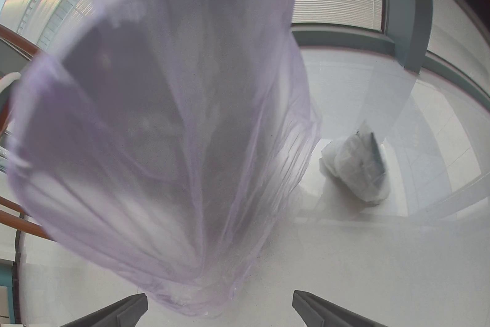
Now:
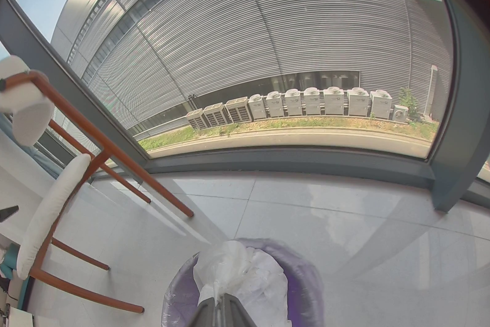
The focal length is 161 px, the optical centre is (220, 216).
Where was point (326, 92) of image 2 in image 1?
out of view
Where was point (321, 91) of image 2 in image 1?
out of view
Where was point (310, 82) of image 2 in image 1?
out of view
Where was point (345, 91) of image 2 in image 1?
out of view
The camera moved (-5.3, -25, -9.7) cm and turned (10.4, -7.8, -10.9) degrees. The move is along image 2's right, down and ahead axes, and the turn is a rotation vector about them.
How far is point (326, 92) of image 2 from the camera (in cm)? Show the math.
Match in image 1: out of view, so can't triangulate
Estimated depth: about 31.0 cm
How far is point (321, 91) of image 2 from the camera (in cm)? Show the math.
Match in image 1: out of view, so can't triangulate
Estimated depth: about 31.7 cm
